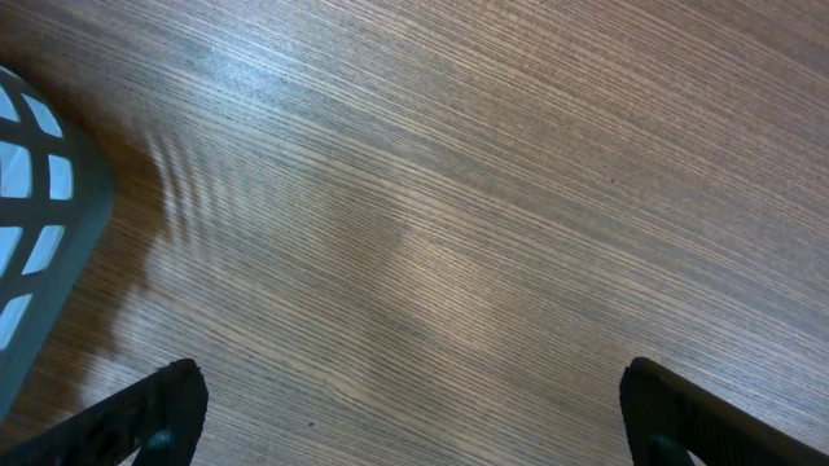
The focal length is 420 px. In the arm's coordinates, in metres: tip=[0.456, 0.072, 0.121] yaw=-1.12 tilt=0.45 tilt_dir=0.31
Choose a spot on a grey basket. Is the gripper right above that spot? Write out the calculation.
Grey basket: pixel (56, 180)
Going straight down, the gripper lands at: (398, 295)
Gap right in the picture ≈ -0.135 m
Gap up in the picture ≈ 0.053 m
Picture right, in the arm's axes = (cos(yaw), sin(yaw)) = (cos(-1.12), sin(-1.12)) = (0.436, -0.900)
Picture up, in the arm's axes = (-sin(yaw), cos(yaw)) = (0.900, 0.436)
Move = gap right × picture right + gap up × picture up = -0.135 × (0.436, -0.900) + 0.053 × (0.900, 0.436) = (-0.011, 0.145) m
Target = tip + move = (0.456, 0.072) + (-0.011, 0.145) = (0.445, 0.217) m
Length of the move = √((-0.011)² + 0.145²) = 0.145 m
Lined up (within 0.02 m)? 0.145 ≥ 0.02, so no
